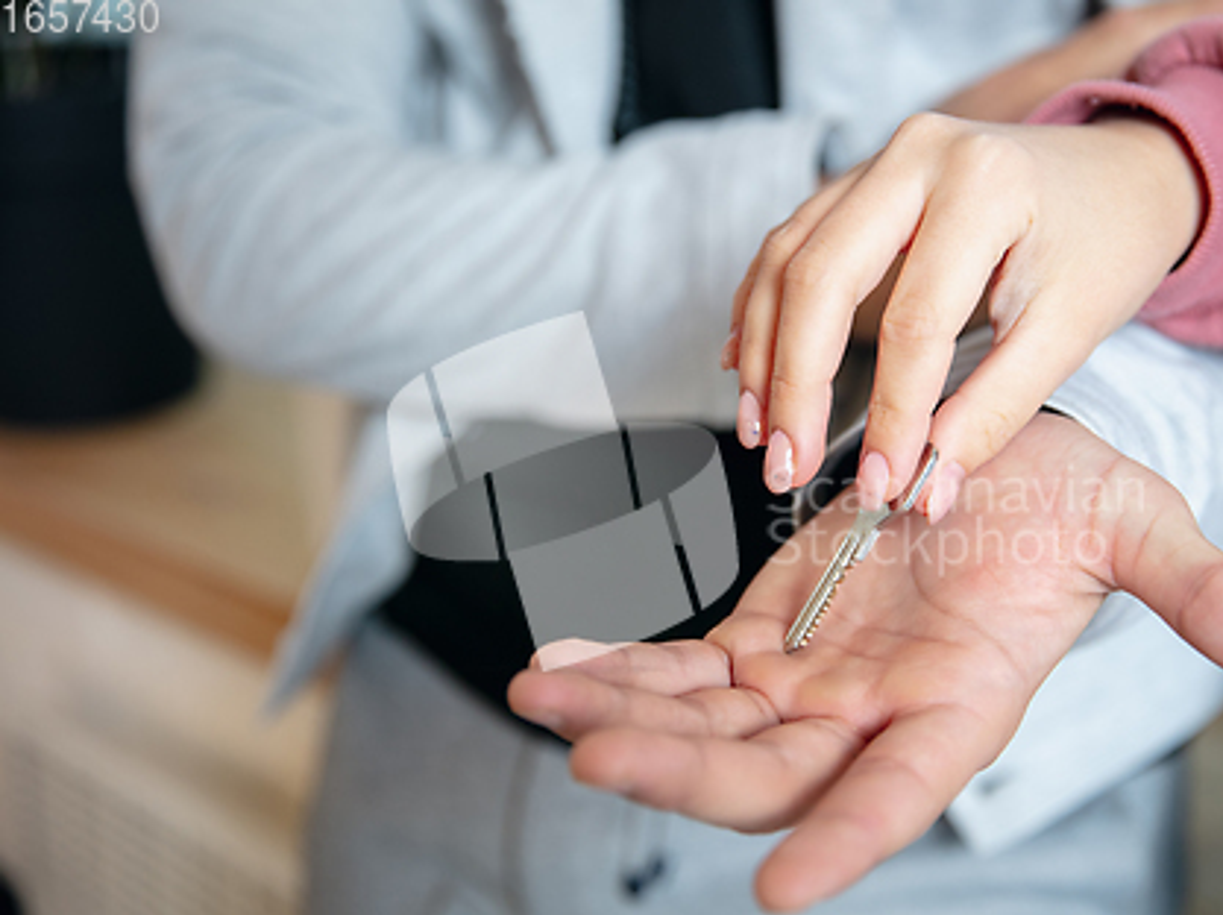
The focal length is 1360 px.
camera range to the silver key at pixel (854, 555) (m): 0.286
